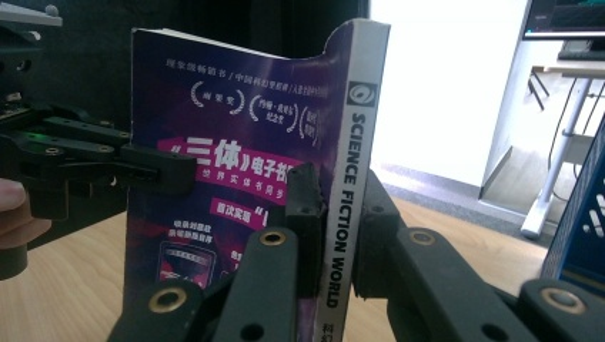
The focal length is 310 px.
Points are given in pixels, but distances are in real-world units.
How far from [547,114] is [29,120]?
3293mm

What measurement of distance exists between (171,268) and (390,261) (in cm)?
15.6

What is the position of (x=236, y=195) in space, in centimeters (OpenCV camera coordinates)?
(-3.8, 1.5, 17.8)

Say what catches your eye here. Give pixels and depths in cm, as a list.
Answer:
- cover (229,134): 17.3 cm

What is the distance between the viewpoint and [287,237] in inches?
2.73

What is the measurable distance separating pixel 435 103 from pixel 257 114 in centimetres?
167.2

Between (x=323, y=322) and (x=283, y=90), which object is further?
(x=283, y=90)

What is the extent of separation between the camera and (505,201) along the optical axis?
5.194 ft

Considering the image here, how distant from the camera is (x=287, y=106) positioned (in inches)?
6.19

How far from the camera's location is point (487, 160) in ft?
5.08

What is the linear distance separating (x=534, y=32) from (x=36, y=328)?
1.60 metres

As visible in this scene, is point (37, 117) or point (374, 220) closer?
point (374, 220)

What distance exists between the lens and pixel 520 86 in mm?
1659

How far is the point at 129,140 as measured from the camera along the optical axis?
7.15 inches

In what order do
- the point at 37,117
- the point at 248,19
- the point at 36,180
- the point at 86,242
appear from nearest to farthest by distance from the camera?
the point at 36,180 < the point at 37,117 < the point at 86,242 < the point at 248,19

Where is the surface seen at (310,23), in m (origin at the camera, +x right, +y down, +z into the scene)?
(0.039, -0.676, 1.420)

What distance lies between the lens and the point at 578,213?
0.23 metres

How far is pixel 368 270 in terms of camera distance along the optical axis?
0.08m
